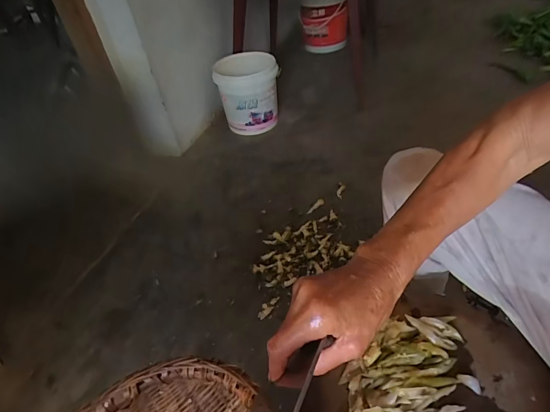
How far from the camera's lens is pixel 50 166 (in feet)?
5.20

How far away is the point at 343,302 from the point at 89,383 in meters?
0.76

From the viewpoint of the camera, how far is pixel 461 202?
336 millimetres

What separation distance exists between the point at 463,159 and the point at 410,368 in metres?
0.29

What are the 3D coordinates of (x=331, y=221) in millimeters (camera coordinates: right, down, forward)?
(175, 48, 1096)

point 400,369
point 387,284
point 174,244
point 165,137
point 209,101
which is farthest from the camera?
point 209,101

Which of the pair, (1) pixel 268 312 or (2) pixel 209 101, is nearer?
(1) pixel 268 312

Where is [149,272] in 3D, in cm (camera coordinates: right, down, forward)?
(-36.0, 19.1, 101.7)

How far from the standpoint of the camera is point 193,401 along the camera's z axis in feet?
1.33

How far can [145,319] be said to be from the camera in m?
0.89

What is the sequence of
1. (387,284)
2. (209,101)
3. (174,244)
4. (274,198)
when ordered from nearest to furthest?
(387,284) → (174,244) → (274,198) → (209,101)

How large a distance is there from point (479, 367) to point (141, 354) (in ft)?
2.32

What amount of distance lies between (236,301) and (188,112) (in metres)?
0.90

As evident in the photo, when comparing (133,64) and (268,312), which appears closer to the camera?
(268,312)

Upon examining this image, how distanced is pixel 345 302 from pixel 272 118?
1.30 meters

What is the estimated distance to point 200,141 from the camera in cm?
146.5

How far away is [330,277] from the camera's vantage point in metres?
0.30

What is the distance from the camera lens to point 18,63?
154.1cm

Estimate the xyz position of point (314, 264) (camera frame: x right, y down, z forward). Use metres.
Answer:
(0.108, 0.160, 0.978)

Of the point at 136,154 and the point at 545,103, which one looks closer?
the point at 545,103

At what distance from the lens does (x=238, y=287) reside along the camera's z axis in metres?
0.95

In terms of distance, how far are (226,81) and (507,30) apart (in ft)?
6.47

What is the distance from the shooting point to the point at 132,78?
3.820 ft
